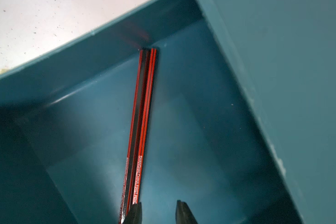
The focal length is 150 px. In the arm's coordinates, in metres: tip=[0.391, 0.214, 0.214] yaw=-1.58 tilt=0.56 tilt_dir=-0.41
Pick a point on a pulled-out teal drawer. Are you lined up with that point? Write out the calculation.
Pulled-out teal drawer: at (58, 80)
Going straight down, the gripper lands at: (147, 186)
Gap right in the image ≈ -0.064 m
Gap up in the image ≈ 0.077 m
Image right, in the arm's axes = (cos(yaw), sin(yaw)) = (cos(-1.58), sin(-1.58)) = (-0.009, -1.000)
Image up, in the arm's axes = (-sin(yaw), cos(yaw)) = (1.000, -0.009)
Move = gap right × image right + gap up × image up = -0.064 × (-0.009, -1.000) + 0.077 × (1.000, -0.009) = (0.078, 0.063) m
Target = tip + move = (0.391, 0.214) + (0.078, 0.063) = (0.469, 0.277) m
Distance to move = √(0.078² + 0.063²) = 0.100 m
Lined up (within 0.02 m)? 0.100 ≥ 0.02, so no
